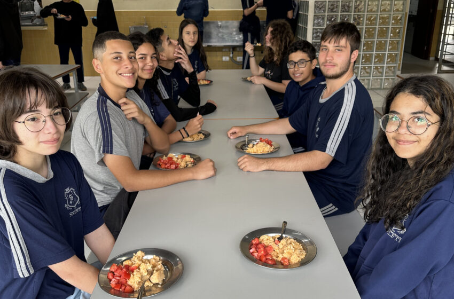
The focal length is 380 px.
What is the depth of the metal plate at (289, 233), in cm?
136.3
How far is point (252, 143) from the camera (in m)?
2.347
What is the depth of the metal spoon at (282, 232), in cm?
141.1
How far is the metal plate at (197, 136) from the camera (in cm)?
256.1
